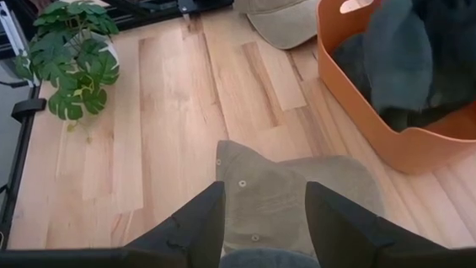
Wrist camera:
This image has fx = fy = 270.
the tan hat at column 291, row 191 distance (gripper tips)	21 centimeters
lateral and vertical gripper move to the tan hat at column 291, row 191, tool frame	4 centimeters right / 10 centimeters down
